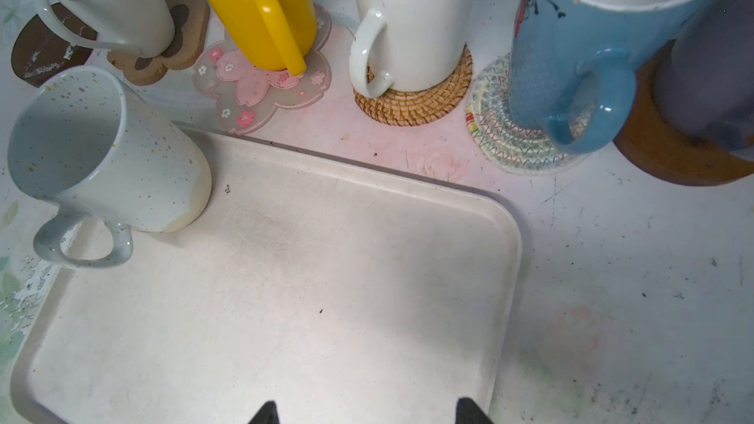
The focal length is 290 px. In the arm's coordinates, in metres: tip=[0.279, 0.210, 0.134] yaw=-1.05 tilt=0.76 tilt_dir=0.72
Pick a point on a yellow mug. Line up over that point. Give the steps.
Yellow mug: at (268, 17)
Spot straight below the gripper: (392, 370)
Offset right in the picture ~ -0.076 m
Offset up in the picture ~ 0.228 m
Picture right, in the arm's axes = (cos(yaw), sin(yaw)) = (cos(-1.05), sin(-1.05)) = (0.498, -0.867)
Picture up, in the arm's axes = (-sin(yaw), cos(yaw)) = (0.867, 0.498)
Move = offset right * picture right + offset up * picture up = -0.076 * (0.498, -0.867) + 0.228 * (0.867, 0.498) = (0.160, 0.179) m
Target = tip + move = (0.279, 0.210) + (0.160, 0.179) = (0.439, 0.389) m
Distance to move = sqrt(0.160**2 + 0.179**2) = 0.240 m
Lined up before moving (within 0.02 m)? 0.240 >= 0.02, so no
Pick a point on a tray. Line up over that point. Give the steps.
Tray: at (327, 298)
Spot straight below the gripper: (392, 370)
Offset right in the picture ~ -0.050 m
Offset up in the picture ~ 0.049 m
Picture right, in the arm's axes = (cos(yaw), sin(yaw)) = (cos(-1.05), sin(-1.05)) = (0.498, -0.867)
Picture up, in the arm's axes = (-sin(yaw), cos(yaw)) = (0.867, 0.498)
Move = offset right * picture right + offset up * picture up = -0.050 * (0.498, -0.867) + 0.049 * (0.867, 0.498) = (0.018, 0.068) m
Target = tip + move = (0.279, 0.210) + (0.018, 0.068) = (0.297, 0.278) m
Distance to move = sqrt(0.018**2 + 0.068**2) = 0.070 m
Lined up before moving (within 0.02 m)? 0.070 >= 0.02, so no
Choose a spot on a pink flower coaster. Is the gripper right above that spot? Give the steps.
Pink flower coaster: at (248, 89)
Spot straight below the gripper: (392, 370)
Offset right in the picture ~ -0.141 m
Offset up in the picture ~ 0.250 m
Picture right, in the arm's axes = (cos(yaw), sin(yaw)) = (cos(-1.05), sin(-1.05)) = (0.498, -0.867)
Picture up, in the arm's axes = (-sin(yaw), cos(yaw)) = (0.867, 0.498)
Move = offset right * picture right + offset up * picture up = -0.141 * (0.498, -0.867) + 0.250 * (0.867, 0.498) = (0.147, 0.247) m
Target = tip + move = (0.279, 0.210) + (0.147, 0.247) = (0.426, 0.457) m
Distance to move = sqrt(0.147**2 + 0.247**2) = 0.287 m
Lined up (within 0.02 m)? 0.287 >= 0.02, so no
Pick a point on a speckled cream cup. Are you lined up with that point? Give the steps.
Speckled cream cup: at (93, 140)
Spot straight below the gripper: (392, 370)
Offset right in the picture ~ -0.230 m
Offset up in the picture ~ 0.162 m
Picture right, in the arm's axes = (cos(yaw), sin(yaw)) = (cos(-1.05), sin(-1.05)) = (0.498, -0.867)
Picture up, in the arm's axes = (-sin(yaw), cos(yaw)) = (0.867, 0.498)
Move = offset right * picture right + offset up * picture up = -0.230 * (0.498, -0.867) + 0.162 * (0.867, 0.498) = (0.026, 0.280) m
Target = tip + move = (0.279, 0.210) + (0.026, 0.280) = (0.305, 0.490) m
Distance to move = sqrt(0.026**2 + 0.280**2) = 0.281 m
Lined up (within 0.02 m)? 0.281 >= 0.02, so no
